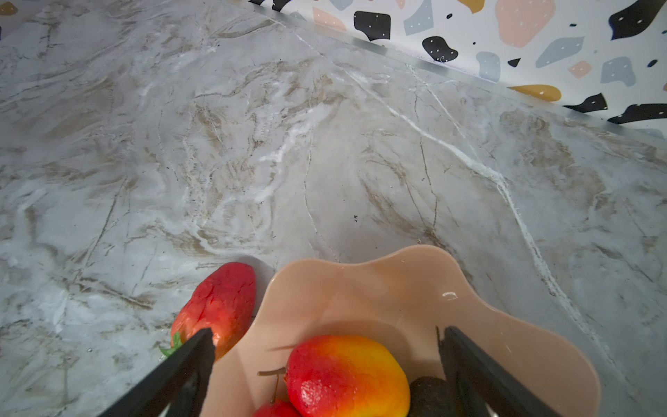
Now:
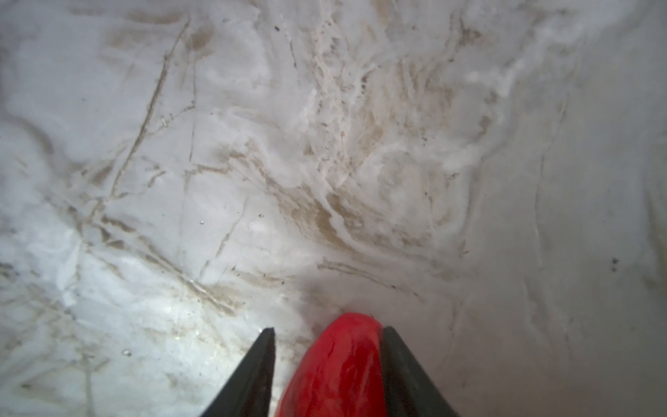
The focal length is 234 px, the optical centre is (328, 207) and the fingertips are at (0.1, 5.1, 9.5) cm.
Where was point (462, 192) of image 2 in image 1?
[267, 209]
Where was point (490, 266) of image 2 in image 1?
[289, 239]
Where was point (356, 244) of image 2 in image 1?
[215, 250]
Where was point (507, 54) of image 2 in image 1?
[277, 145]
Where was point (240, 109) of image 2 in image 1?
[151, 206]
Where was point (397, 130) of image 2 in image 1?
[229, 191]
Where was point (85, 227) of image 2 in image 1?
[71, 286]
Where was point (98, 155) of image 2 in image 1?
[80, 248]
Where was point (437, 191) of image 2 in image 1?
[254, 212]
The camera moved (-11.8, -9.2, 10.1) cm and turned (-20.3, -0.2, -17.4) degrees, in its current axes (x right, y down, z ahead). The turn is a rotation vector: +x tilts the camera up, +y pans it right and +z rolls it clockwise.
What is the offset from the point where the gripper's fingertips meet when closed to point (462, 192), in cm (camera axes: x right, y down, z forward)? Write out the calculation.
Match in image 1: (267, 209)
Lens distortion: small
Without the rotation = (267, 209) rotated by (20.3, 0.2, 17.4) degrees = (279, 104)
Parallax in x = 279 - 462 = -183 px
Pixels from centre = 279 - 328 = -49 px
Depth = (focal length · move right - pixels from centre · move ahead) / parallax = (234 · (-11.8) - (-49) · 10.1) / (-183) = (-2761.2 - (-494.9)) / (-183) = -2266.3 / (-183) = 12.4 cm
Right of the camera = (x - centre x) · depth / focal length = (462 - 328) · 12.4 / 234 = 7.1 cm
Down from the camera = (y - centre y) · depth / focal length = (192 - 207) · 12.4 / 234 = -0.8 cm
Offset = (right, down, depth) - fingertips = (7.1, -0.8, 12.4) - (0.1, 5.1, 9.5) = (7.0, -5.9, 2.9) cm
Is that point where the fingertips would close? no
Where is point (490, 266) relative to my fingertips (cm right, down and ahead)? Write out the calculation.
Match in image 1: (289, 239)
Lens distortion: small
Without the rotation = (289, 239) rotated by (20.3, 0.2, 17.4) degrees = (294, 143)
Parallax in x = 294 - 490 = -196 px
Pixels from centre = 294 - 328 = -34 px
Depth = (focal length · move right - pixels from centre · move ahead) / parallax = (234 · (-11.8) - (-34) · 10.1) / (-196) = (-2761.2 - (-343.4)) / (-196) = -2417.8 / (-196) = 12.3 cm
Right of the camera ≈ 8.5 cm
Down from the camera ≈ 2.9 cm
Offset = (right, down, depth) - fingertips = (8.5, 2.9, 12.3) - (0.1, 5.1, 9.5) = (8.4, -2.2, 2.8) cm
Is that point where the fingertips would close? no
